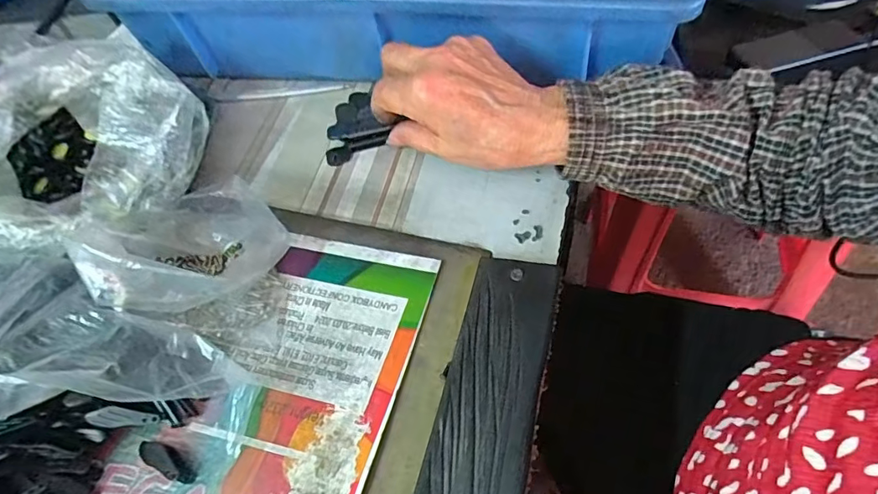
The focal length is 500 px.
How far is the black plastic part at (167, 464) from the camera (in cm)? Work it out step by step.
Edges: (140, 443), (195, 479)
Physical span ≈ 3.4 cm
Apparent span = √((195 - 140)² + (479 - 443)²) = 66 px
Depth = focal length · physical span / apparent span = 500 · 3.4 / 66 = 25.8 cm
